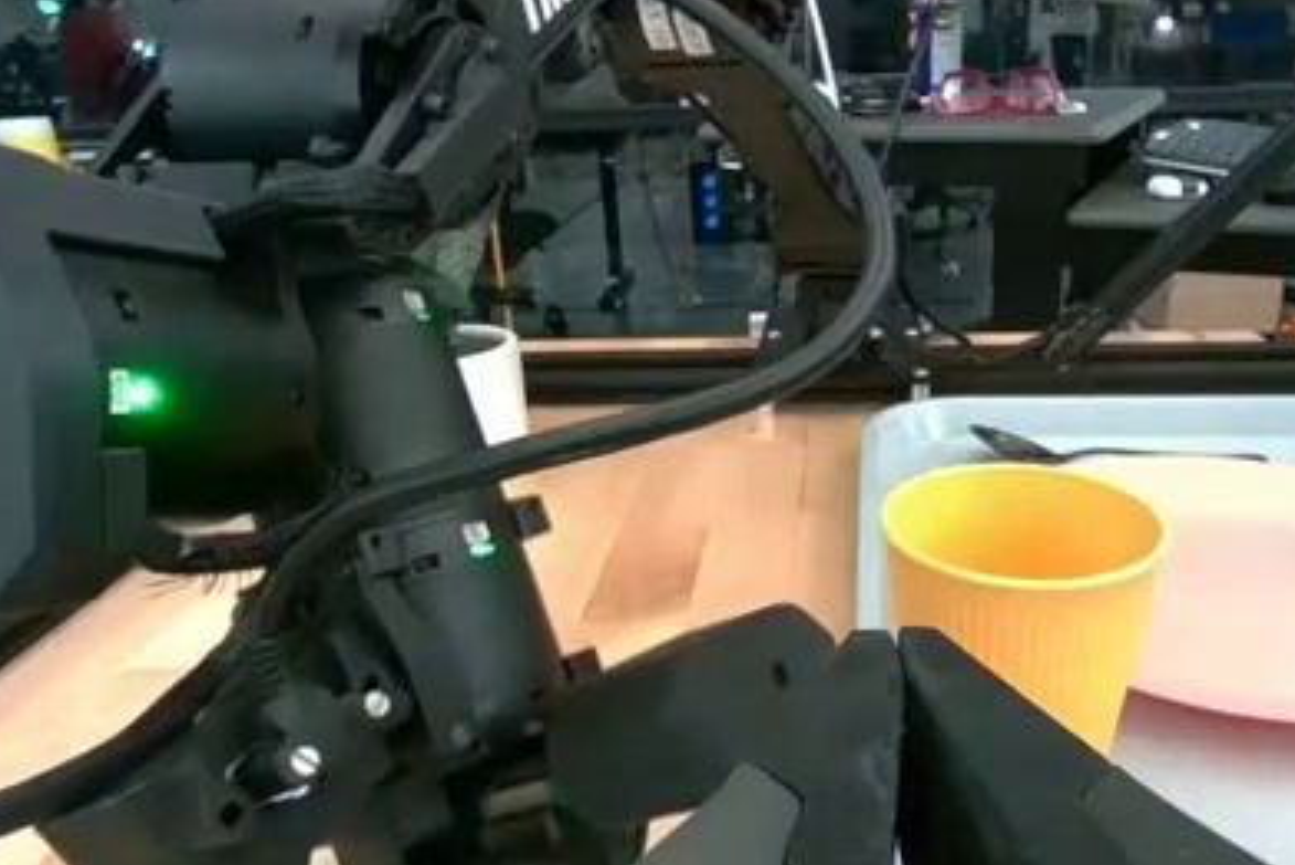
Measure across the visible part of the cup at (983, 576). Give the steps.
Physical size: about 7.0 cm
Endpoints: (890, 545), (1144, 630)
Apparent size = sqrt((1144 - 890)^2 + (630 - 545)^2) = 268 px
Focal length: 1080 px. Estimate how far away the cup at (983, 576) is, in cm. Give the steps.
Distance from the camera = focal length * physical size / apparent size = 1080 * 7.0 / 268 = 28.2 cm
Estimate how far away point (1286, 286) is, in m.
1.011
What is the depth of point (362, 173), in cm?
21.9
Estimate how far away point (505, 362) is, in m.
0.614
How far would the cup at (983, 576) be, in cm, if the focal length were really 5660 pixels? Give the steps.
Distance from the camera = focal length * physical size / apparent size = 5660 * 7.0 / 268 = 147.8 cm
